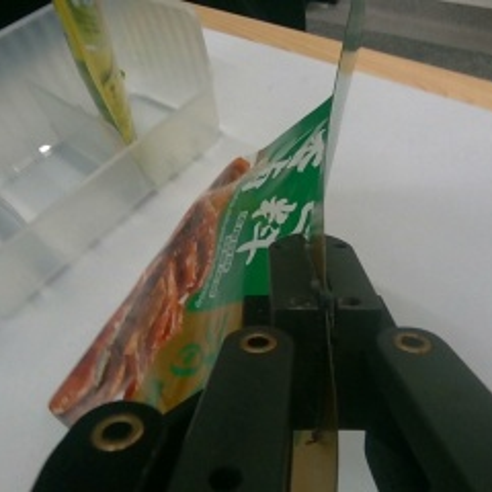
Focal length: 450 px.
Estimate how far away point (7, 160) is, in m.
0.355
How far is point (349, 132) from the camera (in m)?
0.328
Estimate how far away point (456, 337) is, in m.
0.220
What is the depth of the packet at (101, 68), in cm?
25.7
